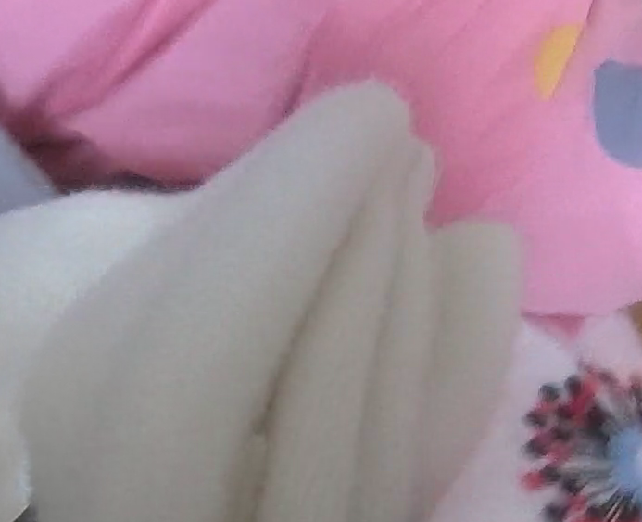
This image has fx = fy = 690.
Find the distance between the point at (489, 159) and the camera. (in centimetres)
30 centimetres
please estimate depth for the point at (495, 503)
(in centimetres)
28 centimetres
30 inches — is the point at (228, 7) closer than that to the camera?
yep
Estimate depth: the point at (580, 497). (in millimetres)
278 millimetres
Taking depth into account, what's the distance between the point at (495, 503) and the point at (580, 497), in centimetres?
4 centimetres
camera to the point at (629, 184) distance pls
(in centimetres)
29 centimetres
